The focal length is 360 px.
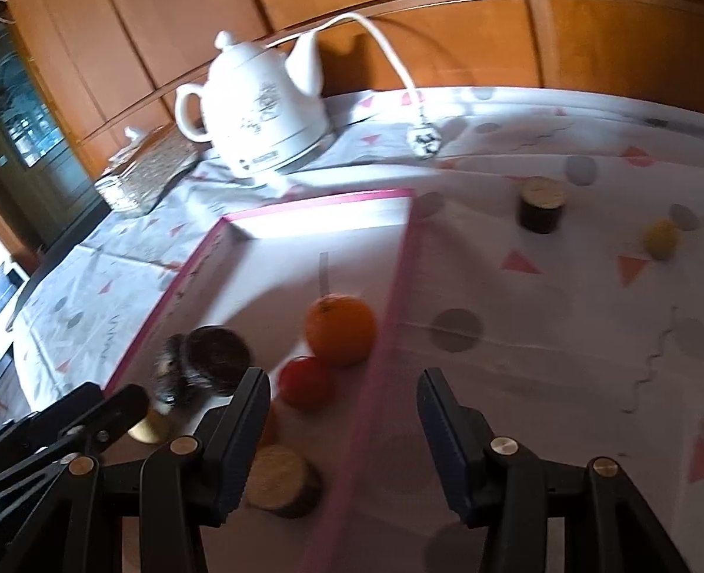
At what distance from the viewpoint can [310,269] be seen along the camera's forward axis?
10.69 inches

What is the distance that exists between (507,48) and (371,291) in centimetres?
34.2

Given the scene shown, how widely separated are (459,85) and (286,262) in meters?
0.325

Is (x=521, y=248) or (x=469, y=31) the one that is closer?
(x=521, y=248)

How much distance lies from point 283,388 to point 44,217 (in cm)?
425.2

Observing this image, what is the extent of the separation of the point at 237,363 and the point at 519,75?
42.7 centimetres

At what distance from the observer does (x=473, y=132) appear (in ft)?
1.158

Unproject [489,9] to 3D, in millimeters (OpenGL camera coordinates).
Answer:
(160, 315, -302)

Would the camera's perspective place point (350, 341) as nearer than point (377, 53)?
Yes

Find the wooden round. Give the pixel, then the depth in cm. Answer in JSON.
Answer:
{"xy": [281, 479], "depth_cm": 13.9}

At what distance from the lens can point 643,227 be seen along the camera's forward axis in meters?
0.201

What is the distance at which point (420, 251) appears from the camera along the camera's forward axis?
24.9 cm

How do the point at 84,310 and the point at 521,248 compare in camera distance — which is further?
the point at 84,310

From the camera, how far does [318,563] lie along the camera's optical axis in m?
0.115

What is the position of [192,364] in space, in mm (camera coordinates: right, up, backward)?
(-92, -45, -191)

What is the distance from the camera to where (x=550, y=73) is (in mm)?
327

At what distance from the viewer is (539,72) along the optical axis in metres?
0.334

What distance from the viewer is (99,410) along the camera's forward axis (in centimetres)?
12.7
